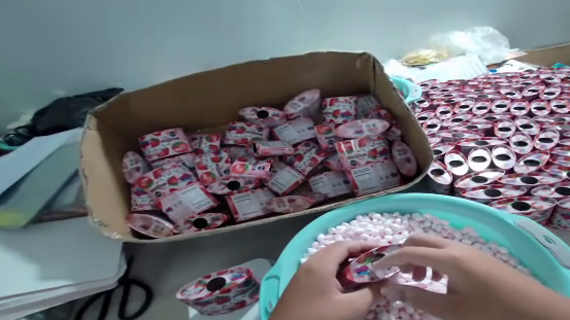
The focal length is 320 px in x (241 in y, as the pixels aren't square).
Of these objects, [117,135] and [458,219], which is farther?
[117,135]

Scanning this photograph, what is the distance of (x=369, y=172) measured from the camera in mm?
532

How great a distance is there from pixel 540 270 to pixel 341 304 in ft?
0.74

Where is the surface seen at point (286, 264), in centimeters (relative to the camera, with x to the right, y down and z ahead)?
(0.4, 16.8, 38.4)

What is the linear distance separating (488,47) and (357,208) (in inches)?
35.75

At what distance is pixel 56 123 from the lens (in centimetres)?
107.4

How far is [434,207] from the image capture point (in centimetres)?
41.9

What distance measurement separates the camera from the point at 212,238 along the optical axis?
23.94 inches

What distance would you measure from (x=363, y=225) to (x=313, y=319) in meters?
0.19

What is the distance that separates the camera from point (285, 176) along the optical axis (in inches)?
24.57

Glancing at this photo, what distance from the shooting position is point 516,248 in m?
0.34

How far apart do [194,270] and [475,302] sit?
463mm

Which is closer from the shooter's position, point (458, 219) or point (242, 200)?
point (458, 219)

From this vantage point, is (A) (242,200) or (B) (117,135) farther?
(B) (117,135)

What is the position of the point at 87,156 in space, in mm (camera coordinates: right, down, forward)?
(-313, -3, 581)

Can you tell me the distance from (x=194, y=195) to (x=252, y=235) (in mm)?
138

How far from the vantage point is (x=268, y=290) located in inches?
14.18

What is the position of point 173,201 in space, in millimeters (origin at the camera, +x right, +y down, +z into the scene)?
(-191, 101, 602)

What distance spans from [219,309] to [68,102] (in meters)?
1.07

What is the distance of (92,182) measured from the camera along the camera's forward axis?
0.56m

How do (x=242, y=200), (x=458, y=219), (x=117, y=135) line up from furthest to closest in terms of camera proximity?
1. (x=117, y=135)
2. (x=242, y=200)
3. (x=458, y=219)

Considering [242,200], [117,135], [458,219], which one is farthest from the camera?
[117,135]

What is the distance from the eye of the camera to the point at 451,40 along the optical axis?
103.4cm
